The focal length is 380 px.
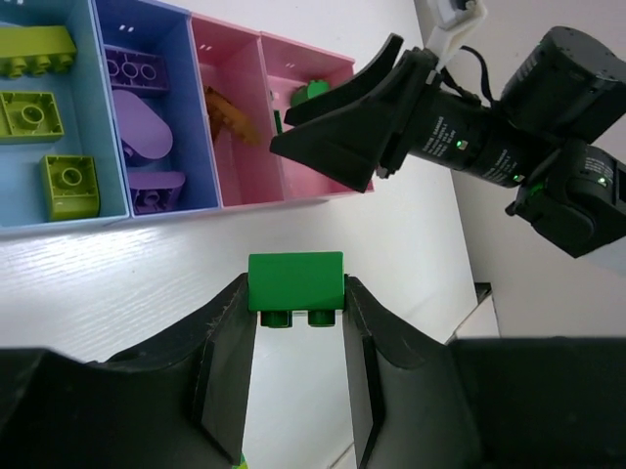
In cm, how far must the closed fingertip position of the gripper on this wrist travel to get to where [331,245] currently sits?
37.2

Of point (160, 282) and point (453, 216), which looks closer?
point (160, 282)

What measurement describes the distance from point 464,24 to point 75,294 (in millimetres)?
346

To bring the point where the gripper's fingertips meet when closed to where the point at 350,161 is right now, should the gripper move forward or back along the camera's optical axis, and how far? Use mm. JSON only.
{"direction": "forward", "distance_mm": 139}

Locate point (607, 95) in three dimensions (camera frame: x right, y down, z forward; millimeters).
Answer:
(186, -90, 243)

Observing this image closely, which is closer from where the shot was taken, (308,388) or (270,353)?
(270,353)

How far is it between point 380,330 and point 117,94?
1.010 feet

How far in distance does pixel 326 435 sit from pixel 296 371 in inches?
3.93

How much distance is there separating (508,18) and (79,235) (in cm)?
78.9

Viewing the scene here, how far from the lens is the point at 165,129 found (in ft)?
1.080

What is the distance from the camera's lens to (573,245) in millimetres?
300

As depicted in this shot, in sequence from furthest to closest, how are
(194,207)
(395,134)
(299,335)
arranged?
(299,335) > (194,207) > (395,134)

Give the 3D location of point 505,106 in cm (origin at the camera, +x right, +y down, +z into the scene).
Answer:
(13.7, -9.3, 27.7)

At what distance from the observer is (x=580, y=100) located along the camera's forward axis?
0.806ft

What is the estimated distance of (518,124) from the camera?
0.274 metres

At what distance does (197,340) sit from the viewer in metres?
0.084

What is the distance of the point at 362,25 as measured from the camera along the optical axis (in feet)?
2.053

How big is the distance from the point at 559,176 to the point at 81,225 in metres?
0.348

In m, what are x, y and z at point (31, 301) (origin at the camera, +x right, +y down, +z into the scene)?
(-0.210, 0.049, 0.280)

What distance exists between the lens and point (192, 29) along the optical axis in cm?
31.7

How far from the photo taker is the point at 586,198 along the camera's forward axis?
0.276 metres

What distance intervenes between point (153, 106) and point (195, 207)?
0.102 metres

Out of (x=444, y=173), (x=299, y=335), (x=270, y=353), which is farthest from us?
(x=444, y=173)

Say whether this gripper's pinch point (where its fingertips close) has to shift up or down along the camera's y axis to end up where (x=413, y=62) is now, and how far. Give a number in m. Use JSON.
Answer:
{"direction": "up", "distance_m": 0.128}

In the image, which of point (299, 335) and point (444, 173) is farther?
point (444, 173)

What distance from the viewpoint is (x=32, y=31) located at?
0.874ft

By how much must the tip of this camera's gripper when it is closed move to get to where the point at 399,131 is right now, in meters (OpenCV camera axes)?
(0.066, -0.092, 0.123)
